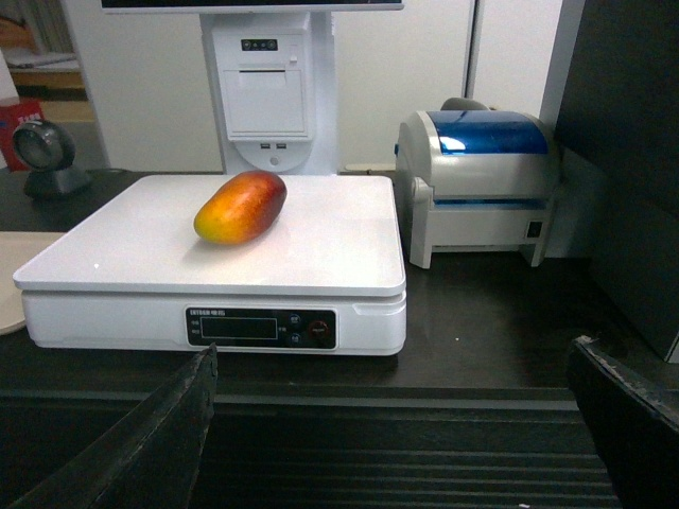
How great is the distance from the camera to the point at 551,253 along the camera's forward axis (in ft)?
1.88

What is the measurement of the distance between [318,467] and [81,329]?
0.26 metres

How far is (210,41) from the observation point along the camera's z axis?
0.57 metres

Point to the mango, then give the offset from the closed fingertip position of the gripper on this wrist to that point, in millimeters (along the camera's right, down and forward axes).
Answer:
[241,208], offset (-108, -76, 301)

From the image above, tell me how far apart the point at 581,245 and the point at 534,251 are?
6.9cm

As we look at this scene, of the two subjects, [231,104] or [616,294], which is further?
[231,104]

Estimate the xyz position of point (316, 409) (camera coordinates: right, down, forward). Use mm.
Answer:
(-28, 133, 396)

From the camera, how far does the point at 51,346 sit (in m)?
0.40

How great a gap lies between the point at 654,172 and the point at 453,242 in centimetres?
23.0

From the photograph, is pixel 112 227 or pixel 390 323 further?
pixel 112 227

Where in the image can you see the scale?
(351,265)

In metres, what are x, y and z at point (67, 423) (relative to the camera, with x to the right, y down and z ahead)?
(-0.263, 0.149, 0.405)

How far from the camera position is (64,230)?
0.67 metres

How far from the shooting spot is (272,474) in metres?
0.44

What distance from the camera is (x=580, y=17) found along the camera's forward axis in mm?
444

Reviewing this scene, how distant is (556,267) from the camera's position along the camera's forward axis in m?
0.56

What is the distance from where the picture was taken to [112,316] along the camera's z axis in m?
0.38

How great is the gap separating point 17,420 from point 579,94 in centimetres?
64.0

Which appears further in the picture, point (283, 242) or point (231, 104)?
point (231, 104)
